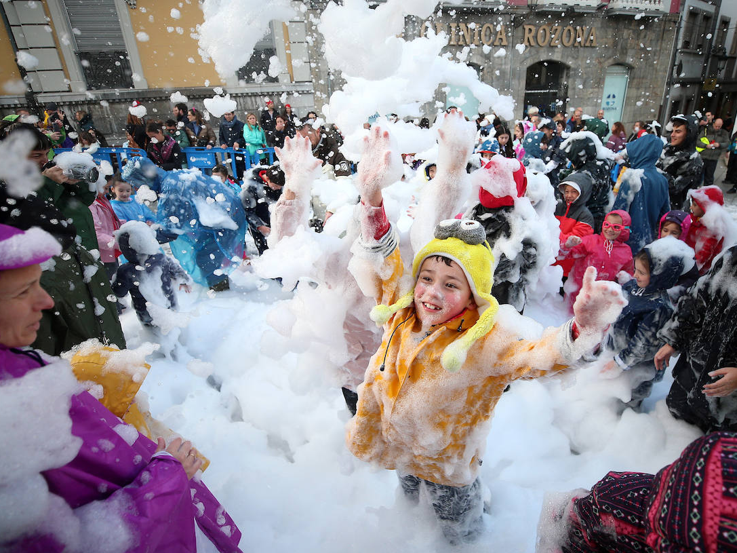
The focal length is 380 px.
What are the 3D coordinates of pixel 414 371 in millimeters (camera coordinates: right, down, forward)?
(201, 399, 1603)

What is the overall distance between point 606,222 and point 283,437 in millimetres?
3413

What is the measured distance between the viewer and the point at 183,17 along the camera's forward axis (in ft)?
37.4

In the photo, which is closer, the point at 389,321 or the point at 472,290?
the point at 472,290

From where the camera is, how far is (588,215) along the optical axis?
158 inches

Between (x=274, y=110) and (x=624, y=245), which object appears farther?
(x=274, y=110)

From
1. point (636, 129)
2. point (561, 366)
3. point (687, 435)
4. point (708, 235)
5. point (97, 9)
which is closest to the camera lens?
point (561, 366)

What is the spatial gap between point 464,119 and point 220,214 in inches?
135

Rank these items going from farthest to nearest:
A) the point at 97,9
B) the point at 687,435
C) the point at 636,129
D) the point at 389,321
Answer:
the point at 97,9 > the point at 636,129 > the point at 687,435 > the point at 389,321

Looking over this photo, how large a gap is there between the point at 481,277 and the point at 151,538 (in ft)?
4.16

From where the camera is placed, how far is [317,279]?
227cm

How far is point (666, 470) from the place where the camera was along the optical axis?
87cm

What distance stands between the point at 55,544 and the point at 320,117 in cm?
1239

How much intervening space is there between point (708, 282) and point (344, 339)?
2.12 m

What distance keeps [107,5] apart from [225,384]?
44.0 ft

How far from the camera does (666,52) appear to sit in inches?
578

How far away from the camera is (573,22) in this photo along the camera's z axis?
13884mm

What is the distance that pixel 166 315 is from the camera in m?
4.03

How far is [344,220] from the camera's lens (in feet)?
8.48

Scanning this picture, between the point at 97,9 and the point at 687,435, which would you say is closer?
the point at 687,435

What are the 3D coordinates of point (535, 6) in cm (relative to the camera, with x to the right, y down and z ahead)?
(618, -996, 1332)

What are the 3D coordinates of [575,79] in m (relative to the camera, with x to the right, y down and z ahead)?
(8.55, -8.13, 14.79)

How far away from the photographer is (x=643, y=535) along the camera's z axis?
102cm
